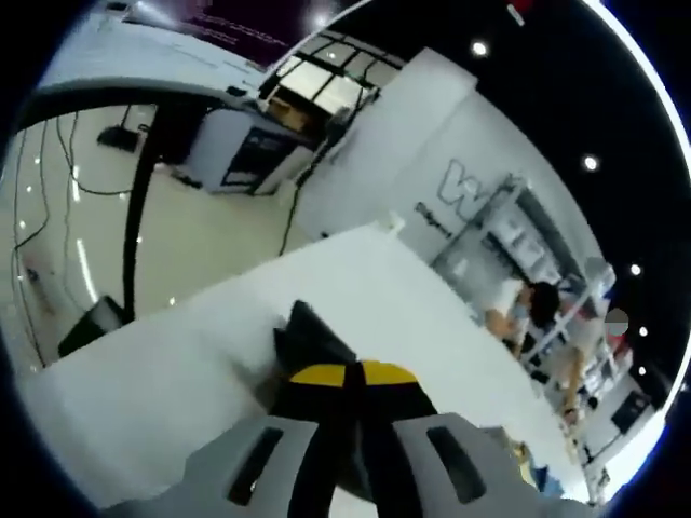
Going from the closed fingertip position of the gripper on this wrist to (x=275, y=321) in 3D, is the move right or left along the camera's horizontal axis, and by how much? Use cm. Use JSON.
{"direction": "left", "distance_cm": 5.9}

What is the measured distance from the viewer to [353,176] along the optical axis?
7.479ft

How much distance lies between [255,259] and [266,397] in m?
1.599

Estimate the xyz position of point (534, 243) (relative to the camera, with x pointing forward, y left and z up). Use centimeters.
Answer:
(173.2, -182.2, 16.1)

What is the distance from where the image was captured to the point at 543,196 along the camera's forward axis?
202.2 cm

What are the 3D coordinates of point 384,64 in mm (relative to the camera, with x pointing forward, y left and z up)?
(2402, -494, 2830)

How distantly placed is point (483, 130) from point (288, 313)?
2.897 metres

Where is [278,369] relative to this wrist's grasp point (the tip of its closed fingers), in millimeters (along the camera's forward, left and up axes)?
(17, 48, -26)

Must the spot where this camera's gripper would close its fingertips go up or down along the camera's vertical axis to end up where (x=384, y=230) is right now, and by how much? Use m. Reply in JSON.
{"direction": "up", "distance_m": 0.145}

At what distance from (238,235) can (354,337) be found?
64.92 inches

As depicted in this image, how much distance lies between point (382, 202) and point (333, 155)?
72.1 cm

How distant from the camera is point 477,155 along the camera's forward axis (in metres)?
2.154

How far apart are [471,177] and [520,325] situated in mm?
1834

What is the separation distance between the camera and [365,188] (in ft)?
7.571

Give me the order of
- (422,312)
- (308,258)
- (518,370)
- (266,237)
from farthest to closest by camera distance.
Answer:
1. (266,237)
2. (518,370)
3. (422,312)
4. (308,258)

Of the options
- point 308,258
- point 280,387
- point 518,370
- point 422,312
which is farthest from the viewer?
point 518,370

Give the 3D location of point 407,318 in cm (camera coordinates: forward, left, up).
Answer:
(35.2, -9.1, -9.5)

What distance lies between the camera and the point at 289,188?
233.6cm

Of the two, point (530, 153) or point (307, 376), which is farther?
point (530, 153)

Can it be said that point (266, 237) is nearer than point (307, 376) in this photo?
No

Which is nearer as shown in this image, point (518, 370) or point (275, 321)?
point (275, 321)

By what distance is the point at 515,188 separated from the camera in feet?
5.319

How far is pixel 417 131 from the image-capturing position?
204.6cm

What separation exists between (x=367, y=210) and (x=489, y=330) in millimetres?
1783

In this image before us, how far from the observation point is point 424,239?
2.546 m

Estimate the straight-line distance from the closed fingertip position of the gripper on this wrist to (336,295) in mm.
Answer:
148

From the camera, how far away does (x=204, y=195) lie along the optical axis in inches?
64.21
